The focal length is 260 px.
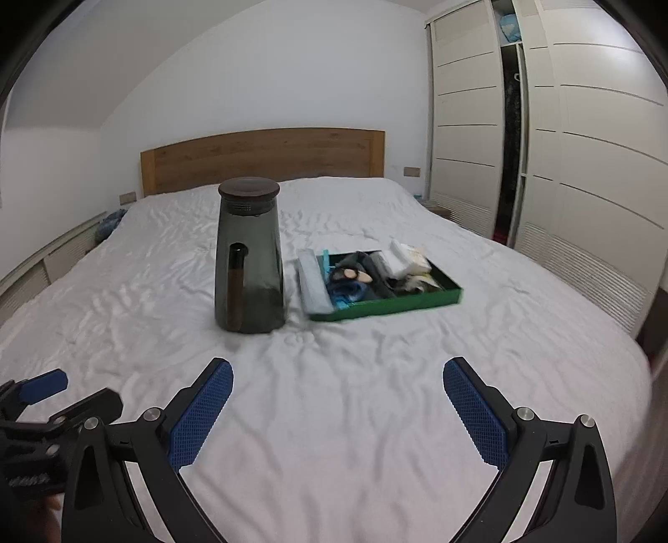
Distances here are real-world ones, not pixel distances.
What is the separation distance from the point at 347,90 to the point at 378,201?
1084 millimetres

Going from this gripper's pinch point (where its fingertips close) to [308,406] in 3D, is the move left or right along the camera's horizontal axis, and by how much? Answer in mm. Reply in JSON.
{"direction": "left", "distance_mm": 30}

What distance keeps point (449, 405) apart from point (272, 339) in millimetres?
270

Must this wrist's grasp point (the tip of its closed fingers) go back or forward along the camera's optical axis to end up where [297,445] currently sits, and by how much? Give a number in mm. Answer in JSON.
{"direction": "forward", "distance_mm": 107}

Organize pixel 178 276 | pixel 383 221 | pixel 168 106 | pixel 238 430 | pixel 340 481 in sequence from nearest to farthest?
pixel 340 481
pixel 238 430
pixel 178 276
pixel 383 221
pixel 168 106

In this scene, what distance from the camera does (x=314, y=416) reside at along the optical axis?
270 millimetres

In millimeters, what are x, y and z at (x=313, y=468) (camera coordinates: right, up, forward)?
(-20, -177, 213)

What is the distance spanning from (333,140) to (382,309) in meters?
1.643

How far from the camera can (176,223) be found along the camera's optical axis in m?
1.059

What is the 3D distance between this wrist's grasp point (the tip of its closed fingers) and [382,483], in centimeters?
17.3

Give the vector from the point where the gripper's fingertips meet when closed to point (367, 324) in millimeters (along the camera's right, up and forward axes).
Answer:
(54, -22, 293)

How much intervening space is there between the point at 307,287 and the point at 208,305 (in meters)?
0.198

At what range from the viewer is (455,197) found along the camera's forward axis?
1747mm

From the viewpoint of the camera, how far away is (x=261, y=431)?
24.9cm

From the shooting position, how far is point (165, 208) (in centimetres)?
119.1

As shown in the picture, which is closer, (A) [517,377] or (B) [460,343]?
(A) [517,377]

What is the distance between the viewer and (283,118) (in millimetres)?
1556

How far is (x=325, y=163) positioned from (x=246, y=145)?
0.581m

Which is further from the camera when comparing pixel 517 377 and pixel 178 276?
pixel 178 276

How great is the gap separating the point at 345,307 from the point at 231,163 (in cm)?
163.8

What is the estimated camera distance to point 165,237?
0.878m

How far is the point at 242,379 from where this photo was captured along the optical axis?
315 millimetres

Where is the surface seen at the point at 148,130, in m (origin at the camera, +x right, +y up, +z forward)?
(-1.391, 1.185, 1.299)

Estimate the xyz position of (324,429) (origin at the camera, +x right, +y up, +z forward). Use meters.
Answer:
(-0.010, -0.153, 0.256)

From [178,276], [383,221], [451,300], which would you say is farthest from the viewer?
[383,221]

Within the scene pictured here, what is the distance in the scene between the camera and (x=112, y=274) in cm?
59.4

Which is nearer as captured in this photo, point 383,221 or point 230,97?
point 383,221
